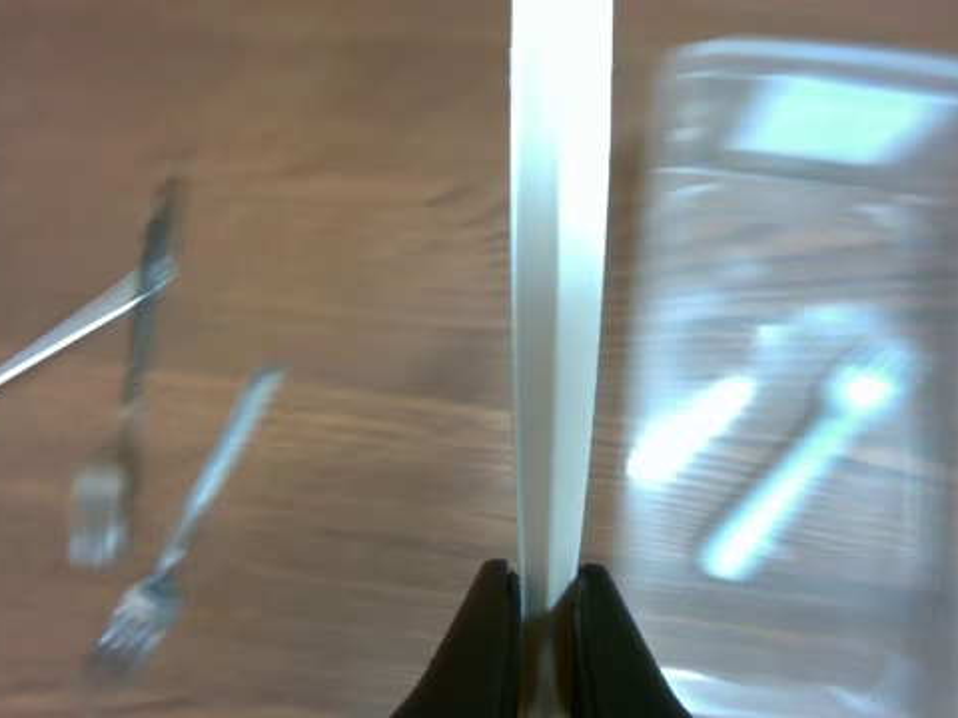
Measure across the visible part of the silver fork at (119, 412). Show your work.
Real size ≈ 20.8 cm
Opposite edges: (88, 568), (165, 182)
Apparent size = √((165 - 88)² + (568 - 182)²) = 394 px
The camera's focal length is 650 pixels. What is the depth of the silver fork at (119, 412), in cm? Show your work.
Depth = focal length × real size / apparent size = 650 × 20.8 / 394 = 34.3 cm
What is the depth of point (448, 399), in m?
0.347
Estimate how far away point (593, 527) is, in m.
0.340
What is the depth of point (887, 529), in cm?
34.5
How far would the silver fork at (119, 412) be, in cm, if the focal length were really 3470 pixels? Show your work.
Depth = focal length × real size / apparent size = 3470 × 20.8 / 394 = 183.2 cm
